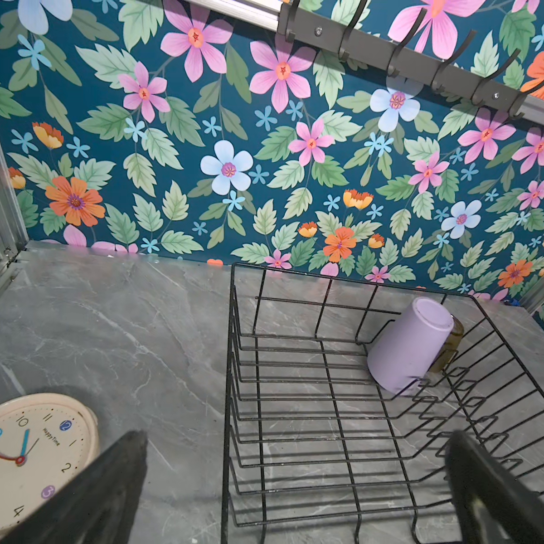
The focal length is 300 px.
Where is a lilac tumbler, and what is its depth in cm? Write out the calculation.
Pixel: (403, 352)
Opposite edges: (379, 385), (439, 303)
Size in the image = √((439 − 379)² + (385 − 303)²) = 102 px
Physical size ≈ 14.6 cm
Depth = focal length × physical size / size in the image = 300 × 14.6 / 102 = 42.9 cm
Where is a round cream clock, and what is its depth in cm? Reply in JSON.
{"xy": [29, 444], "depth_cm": 30.2}
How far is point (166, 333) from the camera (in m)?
0.466
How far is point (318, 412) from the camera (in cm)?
43.7
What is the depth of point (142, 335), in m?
0.454
